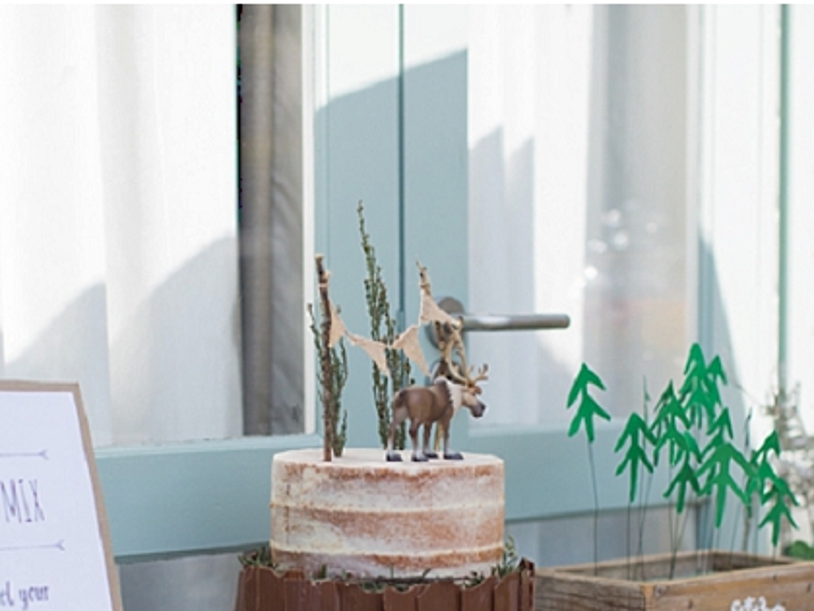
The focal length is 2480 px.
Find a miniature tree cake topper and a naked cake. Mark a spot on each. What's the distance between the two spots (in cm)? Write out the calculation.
Miniature tree cake topper: pixel (330, 369), depth ≈ 179.8 cm
Naked cake: pixel (384, 598), depth ≈ 171.4 cm
Difference across the image ≈ 16.8 cm
Depth difference = 179.8 - 171.4 = 8.4 cm
Total distance = sqrt(difference across the image^2 + depth difference^2) = sqrt(16.8^2 + 8.4^2) = 18.8 cm
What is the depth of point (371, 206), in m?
2.055
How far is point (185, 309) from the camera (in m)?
1.983
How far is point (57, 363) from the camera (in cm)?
191.2
